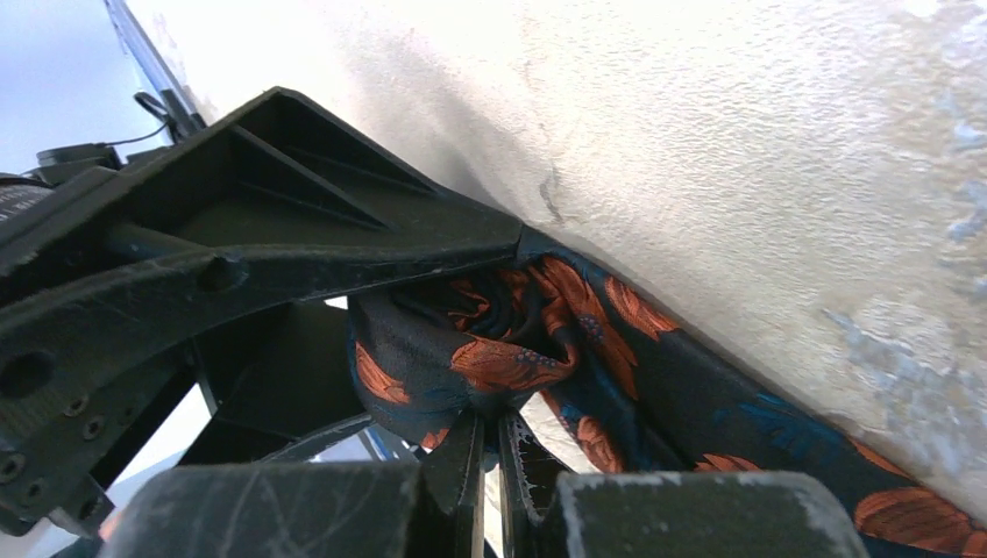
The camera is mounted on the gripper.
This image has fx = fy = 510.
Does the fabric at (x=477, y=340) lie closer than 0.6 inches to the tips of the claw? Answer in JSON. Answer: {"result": false}
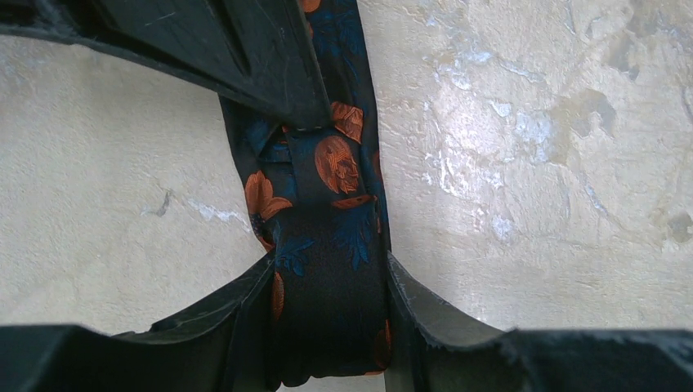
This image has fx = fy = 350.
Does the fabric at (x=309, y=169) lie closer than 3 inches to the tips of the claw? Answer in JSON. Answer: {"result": true}
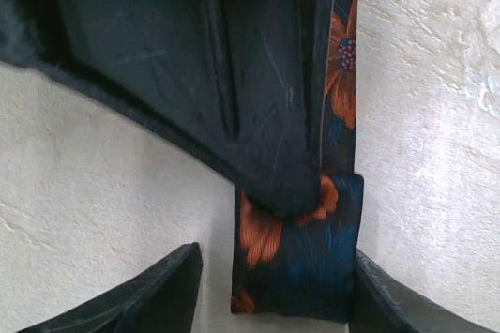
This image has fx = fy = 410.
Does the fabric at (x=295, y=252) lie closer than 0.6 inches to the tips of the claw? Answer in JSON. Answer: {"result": false}
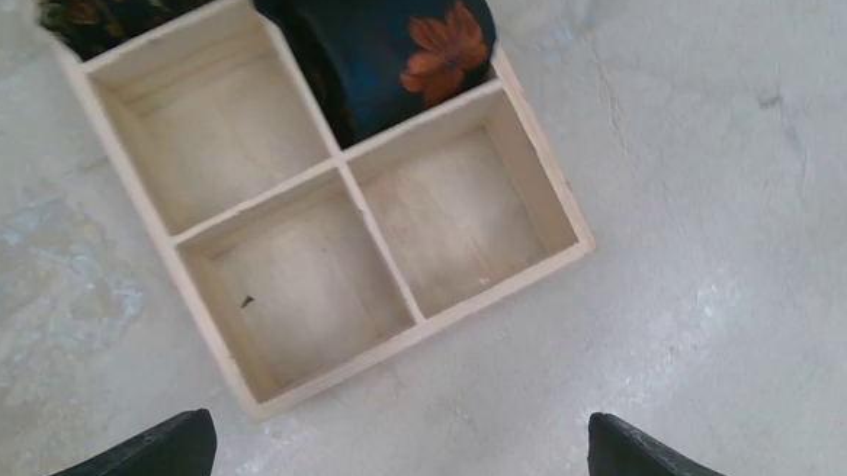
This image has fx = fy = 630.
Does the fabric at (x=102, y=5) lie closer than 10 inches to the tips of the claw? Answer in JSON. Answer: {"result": true}
